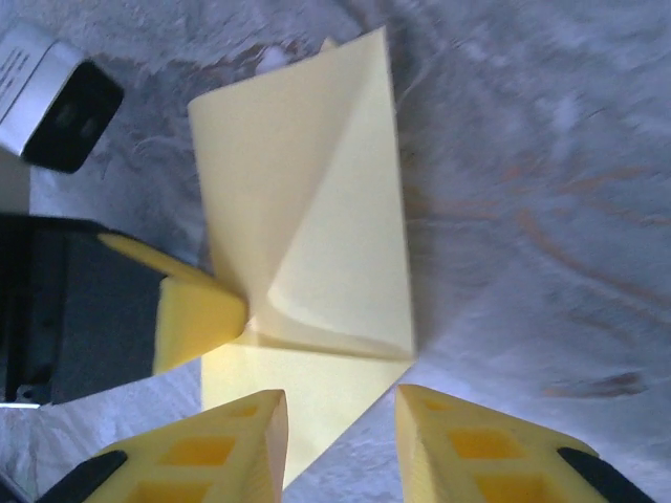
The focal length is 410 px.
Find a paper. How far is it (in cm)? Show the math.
Position in the image: (297, 154)
Opposite edges: (282, 70), (316, 457)
Size in the image = sqrt((316 - 282)^2 + (457 - 70)^2) = 388 px
Actual size: about 14.6 cm
Depth = focal length * actual size / size in the image = 410 * 14.6 / 388 = 15.4 cm
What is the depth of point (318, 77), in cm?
14.1
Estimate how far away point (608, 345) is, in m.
0.104
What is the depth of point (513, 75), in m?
0.111
